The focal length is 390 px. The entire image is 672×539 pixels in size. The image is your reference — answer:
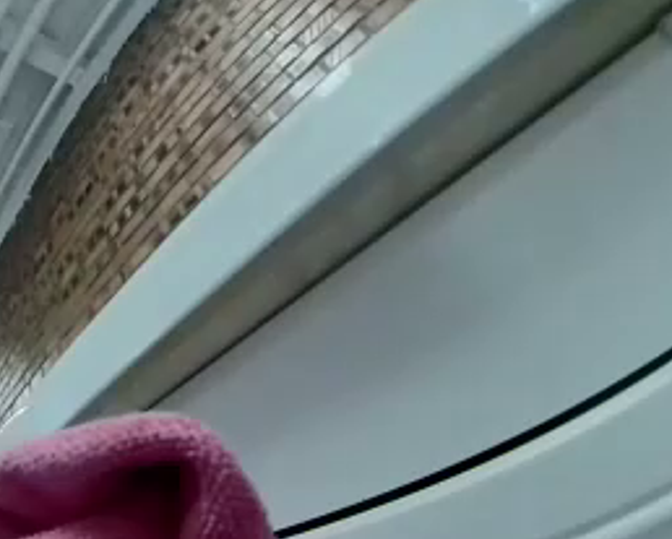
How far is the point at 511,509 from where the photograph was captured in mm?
111

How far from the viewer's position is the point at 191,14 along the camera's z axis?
116.0 centimetres

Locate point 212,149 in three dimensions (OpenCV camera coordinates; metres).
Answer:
(-0.284, -0.300, 0.936)

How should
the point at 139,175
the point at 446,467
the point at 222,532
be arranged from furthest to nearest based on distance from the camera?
the point at 139,175 → the point at 446,467 → the point at 222,532

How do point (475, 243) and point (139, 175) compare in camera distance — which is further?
point (139, 175)

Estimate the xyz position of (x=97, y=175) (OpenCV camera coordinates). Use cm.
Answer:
(-79.3, -36.4, 121.5)

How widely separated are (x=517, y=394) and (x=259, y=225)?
0.342ft

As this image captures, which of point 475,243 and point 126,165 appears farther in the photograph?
point 126,165

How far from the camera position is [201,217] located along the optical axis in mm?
163

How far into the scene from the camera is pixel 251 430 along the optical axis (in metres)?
0.164

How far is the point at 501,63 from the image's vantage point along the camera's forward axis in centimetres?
12.0

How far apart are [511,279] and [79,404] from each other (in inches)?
8.18

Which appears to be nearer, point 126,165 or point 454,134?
point 454,134

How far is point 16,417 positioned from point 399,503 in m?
0.266

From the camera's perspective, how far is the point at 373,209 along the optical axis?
0.146 meters

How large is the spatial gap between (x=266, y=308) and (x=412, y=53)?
111 mm

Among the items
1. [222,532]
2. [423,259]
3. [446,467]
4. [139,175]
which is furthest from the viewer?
[139,175]

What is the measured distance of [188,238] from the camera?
0.163 metres

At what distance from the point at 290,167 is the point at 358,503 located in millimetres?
127

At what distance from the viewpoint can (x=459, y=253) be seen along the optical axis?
147 millimetres

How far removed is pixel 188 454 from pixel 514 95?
13.8cm

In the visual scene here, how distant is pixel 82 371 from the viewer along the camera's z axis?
0.583 feet

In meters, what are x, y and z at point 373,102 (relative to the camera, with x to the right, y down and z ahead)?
(0.014, -0.055, 0.137)
